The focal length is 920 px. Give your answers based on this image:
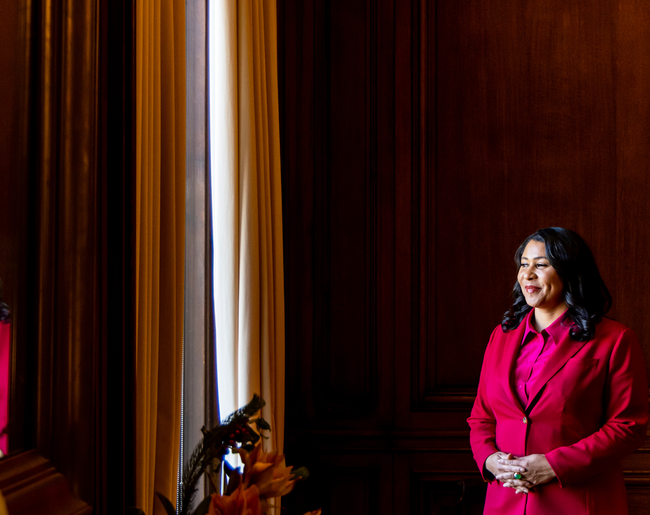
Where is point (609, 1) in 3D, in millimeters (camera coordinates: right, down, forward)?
(1282, -1153, 4073)

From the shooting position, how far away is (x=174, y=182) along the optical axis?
195 cm

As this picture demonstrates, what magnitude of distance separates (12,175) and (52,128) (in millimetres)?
135

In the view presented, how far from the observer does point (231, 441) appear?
3.17 feet

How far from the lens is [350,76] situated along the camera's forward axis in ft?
13.6

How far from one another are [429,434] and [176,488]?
2.14 meters

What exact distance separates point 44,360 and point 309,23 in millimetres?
3024

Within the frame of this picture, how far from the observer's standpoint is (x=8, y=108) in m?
1.32

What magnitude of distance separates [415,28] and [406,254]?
3.35 ft

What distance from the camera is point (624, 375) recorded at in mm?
2839

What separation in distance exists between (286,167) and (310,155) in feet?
0.40

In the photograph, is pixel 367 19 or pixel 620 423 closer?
pixel 620 423

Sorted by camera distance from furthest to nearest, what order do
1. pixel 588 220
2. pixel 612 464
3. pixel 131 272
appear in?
pixel 588 220
pixel 612 464
pixel 131 272

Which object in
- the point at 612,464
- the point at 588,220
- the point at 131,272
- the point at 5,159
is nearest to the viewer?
the point at 5,159

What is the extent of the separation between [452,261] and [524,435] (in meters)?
1.35

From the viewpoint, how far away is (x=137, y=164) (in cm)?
173

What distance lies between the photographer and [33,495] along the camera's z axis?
4.08ft

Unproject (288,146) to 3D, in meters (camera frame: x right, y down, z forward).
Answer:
(-0.16, -0.49, 4.11)

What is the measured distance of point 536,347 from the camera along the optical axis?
9.75 ft

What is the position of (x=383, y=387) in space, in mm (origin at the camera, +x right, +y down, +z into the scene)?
(260, 582, 4077)

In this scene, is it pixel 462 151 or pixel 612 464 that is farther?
pixel 462 151

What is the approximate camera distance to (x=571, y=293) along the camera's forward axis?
2.94 metres

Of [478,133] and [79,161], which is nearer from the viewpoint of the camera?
[79,161]
